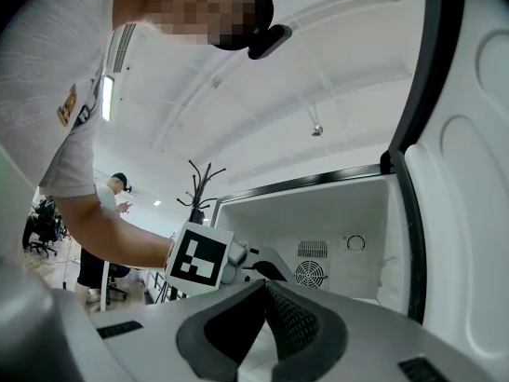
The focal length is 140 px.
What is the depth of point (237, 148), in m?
3.42
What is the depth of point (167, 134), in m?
3.07
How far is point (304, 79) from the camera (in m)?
1.86
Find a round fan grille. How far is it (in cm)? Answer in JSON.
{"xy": [310, 275], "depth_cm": 38.1}
